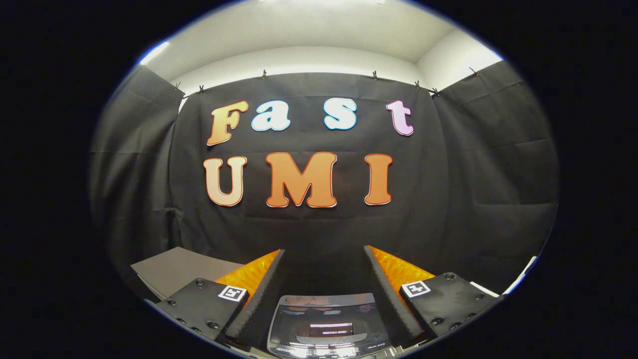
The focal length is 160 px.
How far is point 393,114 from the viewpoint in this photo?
2.925 feet

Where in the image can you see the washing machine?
[326, 326]

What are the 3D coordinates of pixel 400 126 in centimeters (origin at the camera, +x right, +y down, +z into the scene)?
(49.6, -41.8, 89.0)

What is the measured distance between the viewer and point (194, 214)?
2.560ft

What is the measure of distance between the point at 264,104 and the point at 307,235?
0.922 m

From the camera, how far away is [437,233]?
876 millimetres

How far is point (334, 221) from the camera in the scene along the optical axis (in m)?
0.831

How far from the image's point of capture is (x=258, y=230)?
0.805m

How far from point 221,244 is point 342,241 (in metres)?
0.763

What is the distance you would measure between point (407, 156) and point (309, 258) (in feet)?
2.976

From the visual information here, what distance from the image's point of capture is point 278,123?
83.0 centimetres

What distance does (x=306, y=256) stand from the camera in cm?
81.5

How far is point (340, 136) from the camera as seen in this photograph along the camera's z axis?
2.774 ft

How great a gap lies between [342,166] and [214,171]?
752mm

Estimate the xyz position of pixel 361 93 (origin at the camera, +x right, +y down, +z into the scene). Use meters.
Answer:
(0.253, -0.680, 0.886)
